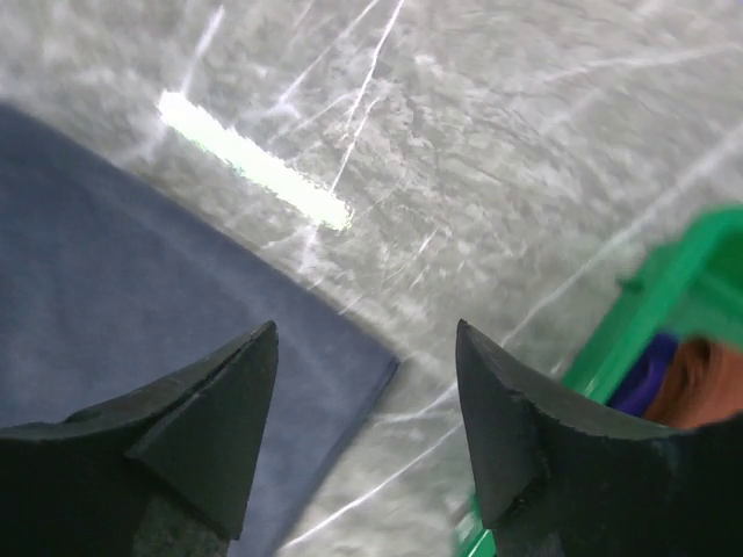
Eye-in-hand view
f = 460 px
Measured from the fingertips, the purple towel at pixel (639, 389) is 15 centimeters away.
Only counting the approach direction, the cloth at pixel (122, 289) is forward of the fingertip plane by 9 centimeters.
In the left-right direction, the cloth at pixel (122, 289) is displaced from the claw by 15 centimeters left.
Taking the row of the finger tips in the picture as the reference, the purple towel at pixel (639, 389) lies below it.
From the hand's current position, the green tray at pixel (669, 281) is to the right.
